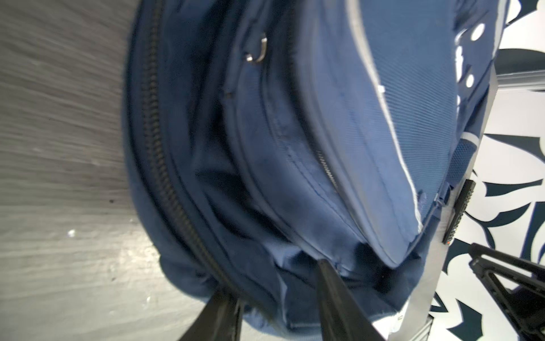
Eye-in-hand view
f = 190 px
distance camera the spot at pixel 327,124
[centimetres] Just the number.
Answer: 8.5
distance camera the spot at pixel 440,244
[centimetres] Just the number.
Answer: 52.4
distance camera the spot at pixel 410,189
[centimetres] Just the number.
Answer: 15.7
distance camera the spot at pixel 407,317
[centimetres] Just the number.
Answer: 46.3
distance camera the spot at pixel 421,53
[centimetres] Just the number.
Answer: 12.7
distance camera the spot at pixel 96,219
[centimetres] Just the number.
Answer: 9.8
